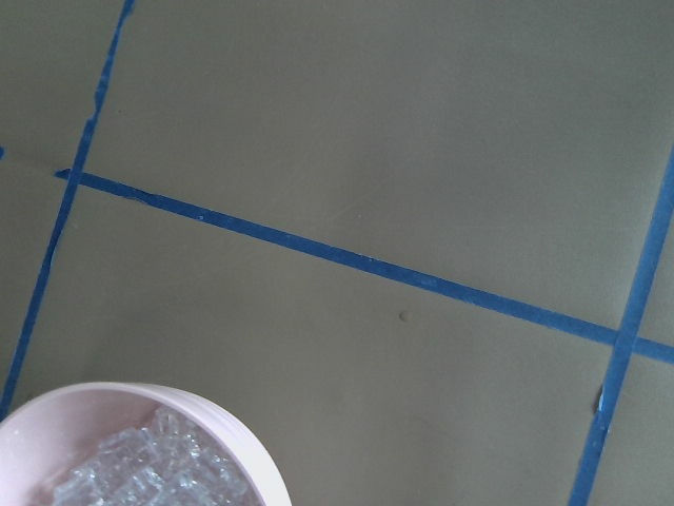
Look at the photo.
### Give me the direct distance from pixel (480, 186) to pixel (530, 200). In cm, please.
About 3.2 centimeters

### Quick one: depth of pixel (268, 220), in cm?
About 34.3 centimeters

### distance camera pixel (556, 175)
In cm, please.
About 30.7 centimeters

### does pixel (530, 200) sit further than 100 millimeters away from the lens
Yes

